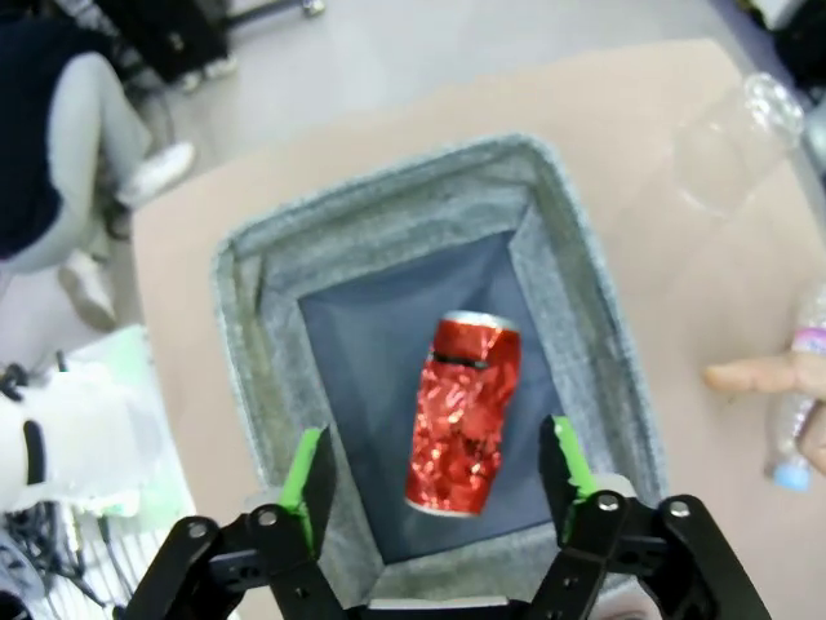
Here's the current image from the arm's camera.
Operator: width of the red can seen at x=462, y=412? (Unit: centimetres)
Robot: 5.5 cm
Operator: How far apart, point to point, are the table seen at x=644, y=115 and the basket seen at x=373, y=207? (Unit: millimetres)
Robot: 248 mm
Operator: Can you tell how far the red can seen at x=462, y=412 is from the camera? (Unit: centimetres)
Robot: 28.2 cm
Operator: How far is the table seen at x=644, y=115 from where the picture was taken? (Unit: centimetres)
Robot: 34.5 cm
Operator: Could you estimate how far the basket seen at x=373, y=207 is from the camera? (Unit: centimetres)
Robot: 31.4 cm
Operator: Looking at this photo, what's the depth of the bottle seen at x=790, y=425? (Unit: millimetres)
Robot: 277 mm
